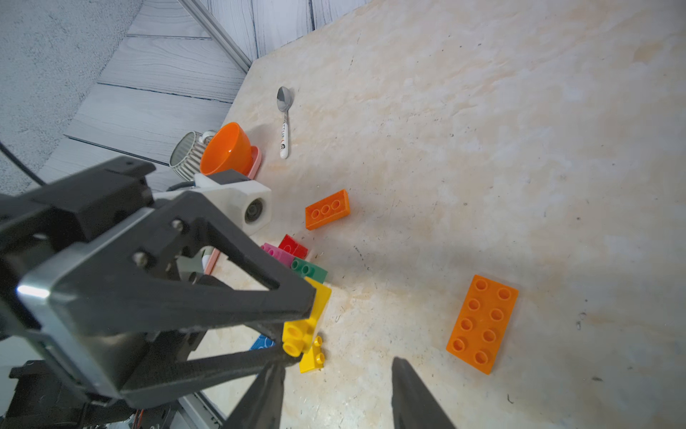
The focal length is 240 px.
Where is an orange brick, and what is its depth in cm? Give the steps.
Location: (483, 323)
Opposite edges: (467, 362), (498, 282)
Size in the image = sqrt((498 - 467)**2 + (362 - 282)**2) = 86 px
Actual size ~ 6.2 cm
Distance = focal length * actual size / size in the image = 240 * 6.2 / 86 = 17.3 cm
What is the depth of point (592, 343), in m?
0.157
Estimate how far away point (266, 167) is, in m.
0.441
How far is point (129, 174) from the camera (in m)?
0.104
